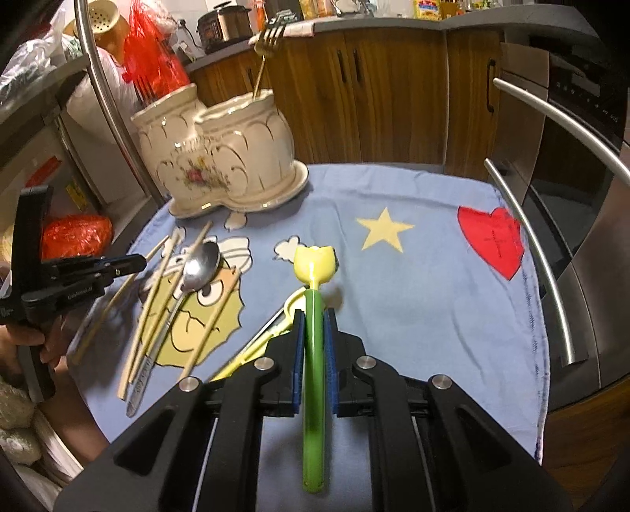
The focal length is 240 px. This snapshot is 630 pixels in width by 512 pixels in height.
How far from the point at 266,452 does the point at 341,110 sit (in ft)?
3.671

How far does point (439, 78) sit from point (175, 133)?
101.8 centimetres

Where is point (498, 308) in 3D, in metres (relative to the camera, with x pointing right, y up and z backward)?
(0.131, -0.035, -0.131)

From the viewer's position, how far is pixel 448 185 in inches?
8.91

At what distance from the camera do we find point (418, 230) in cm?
19.4

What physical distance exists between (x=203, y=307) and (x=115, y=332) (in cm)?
12.0

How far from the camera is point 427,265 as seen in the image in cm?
16.9

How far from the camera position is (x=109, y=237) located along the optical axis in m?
0.391

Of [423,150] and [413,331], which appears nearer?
[413,331]

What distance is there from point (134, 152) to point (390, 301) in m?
0.607

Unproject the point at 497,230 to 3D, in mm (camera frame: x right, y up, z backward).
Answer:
(170, 26, -174)

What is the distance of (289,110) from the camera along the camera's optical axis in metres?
0.955

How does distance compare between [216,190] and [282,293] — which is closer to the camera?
[282,293]

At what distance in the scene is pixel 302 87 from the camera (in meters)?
0.854

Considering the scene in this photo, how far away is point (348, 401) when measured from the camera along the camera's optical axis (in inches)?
2.58

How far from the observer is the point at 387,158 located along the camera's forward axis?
1.054 meters

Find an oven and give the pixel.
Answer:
(582, 117)

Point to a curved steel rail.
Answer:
(543,258)

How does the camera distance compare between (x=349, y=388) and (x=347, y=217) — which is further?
(x=347, y=217)
